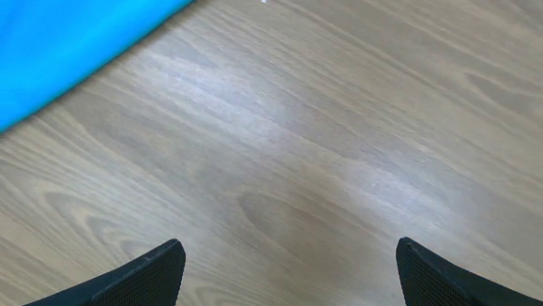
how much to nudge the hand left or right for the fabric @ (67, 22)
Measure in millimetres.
152 mm to the left
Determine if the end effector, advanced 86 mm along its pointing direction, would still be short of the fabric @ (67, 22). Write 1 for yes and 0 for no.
1
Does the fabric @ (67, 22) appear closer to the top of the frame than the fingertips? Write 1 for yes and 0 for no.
1
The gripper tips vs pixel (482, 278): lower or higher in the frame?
higher
